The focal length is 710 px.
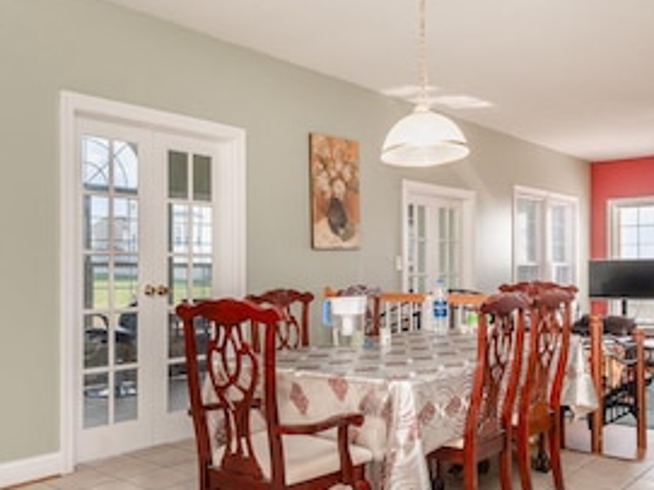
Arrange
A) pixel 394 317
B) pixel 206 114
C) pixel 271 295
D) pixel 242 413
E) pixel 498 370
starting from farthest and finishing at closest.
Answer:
1. pixel 394 317
2. pixel 206 114
3. pixel 271 295
4. pixel 498 370
5. pixel 242 413

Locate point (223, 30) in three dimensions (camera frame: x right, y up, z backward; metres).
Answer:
(-0.65, 1.33, -4.52)

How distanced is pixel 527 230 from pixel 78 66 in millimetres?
5783

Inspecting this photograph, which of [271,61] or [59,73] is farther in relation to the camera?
[271,61]

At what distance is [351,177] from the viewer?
5643 millimetres

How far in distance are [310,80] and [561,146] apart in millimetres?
4223

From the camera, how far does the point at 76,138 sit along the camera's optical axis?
12.9ft

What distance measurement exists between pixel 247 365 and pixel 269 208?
1.83 meters

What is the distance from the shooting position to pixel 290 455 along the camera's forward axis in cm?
252

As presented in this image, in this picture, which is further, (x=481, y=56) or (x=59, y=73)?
(x=481, y=56)

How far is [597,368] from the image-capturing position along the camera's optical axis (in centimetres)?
408

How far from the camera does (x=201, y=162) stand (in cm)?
466

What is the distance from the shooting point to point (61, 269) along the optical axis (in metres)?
3.78

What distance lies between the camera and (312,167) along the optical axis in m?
5.31

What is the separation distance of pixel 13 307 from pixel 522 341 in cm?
250

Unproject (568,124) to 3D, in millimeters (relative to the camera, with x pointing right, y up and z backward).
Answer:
(2441, 1202, -7258)

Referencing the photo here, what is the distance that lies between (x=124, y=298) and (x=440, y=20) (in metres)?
2.51

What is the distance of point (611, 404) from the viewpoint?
4577 mm

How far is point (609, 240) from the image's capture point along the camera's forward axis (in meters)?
9.52

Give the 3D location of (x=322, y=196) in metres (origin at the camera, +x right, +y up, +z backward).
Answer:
(-0.03, 0.35, -5.35)

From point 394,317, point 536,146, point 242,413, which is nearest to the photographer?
point 242,413

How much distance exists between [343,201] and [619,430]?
102 inches

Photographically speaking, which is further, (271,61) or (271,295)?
(271,61)
